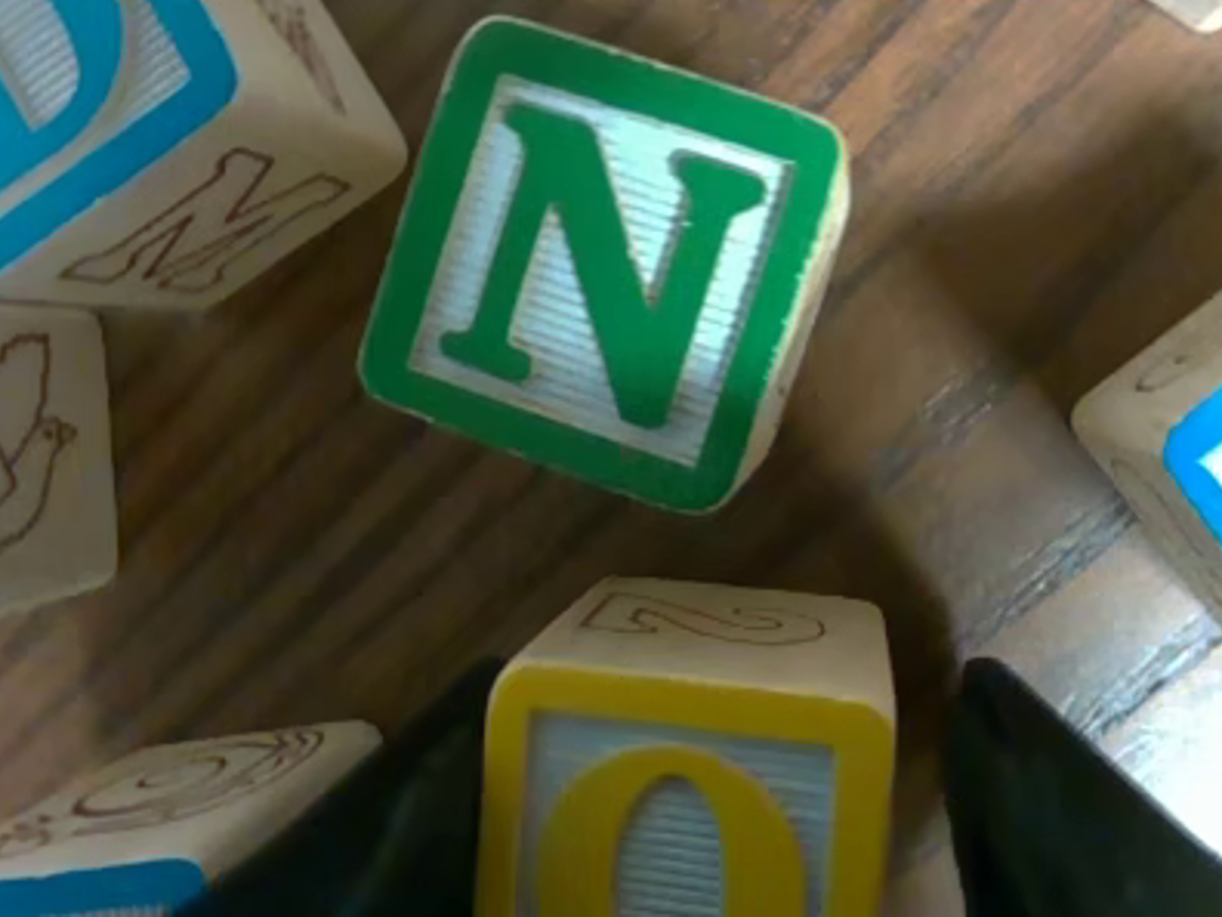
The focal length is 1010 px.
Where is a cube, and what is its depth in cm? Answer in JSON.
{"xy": [695, 705], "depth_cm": 7.0}
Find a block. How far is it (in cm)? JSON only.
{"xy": [627, 208], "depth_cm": 7.2}
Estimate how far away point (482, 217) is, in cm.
7.2
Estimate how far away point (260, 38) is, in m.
0.083
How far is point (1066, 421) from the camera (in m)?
0.098
